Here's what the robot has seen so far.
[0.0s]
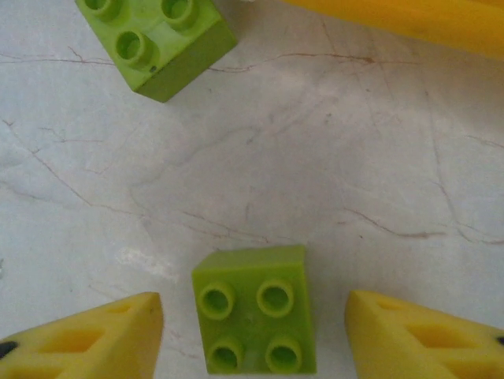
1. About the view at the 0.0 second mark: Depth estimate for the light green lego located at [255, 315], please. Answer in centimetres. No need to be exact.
8 centimeters
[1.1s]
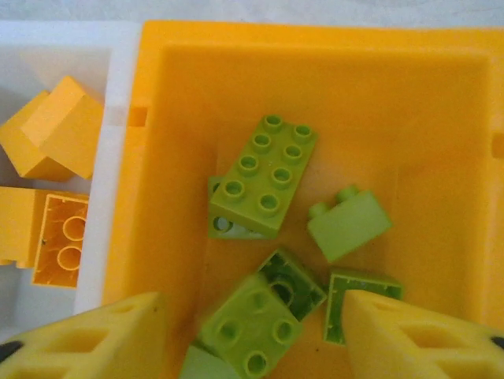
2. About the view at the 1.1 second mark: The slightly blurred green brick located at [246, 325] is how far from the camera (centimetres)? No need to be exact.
13 centimeters
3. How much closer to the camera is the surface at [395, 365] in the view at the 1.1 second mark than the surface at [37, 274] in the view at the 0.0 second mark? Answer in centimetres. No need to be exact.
6 centimeters
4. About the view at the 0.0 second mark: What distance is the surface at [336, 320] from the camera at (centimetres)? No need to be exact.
10 centimeters
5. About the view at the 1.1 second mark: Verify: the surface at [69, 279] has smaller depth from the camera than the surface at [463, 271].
no
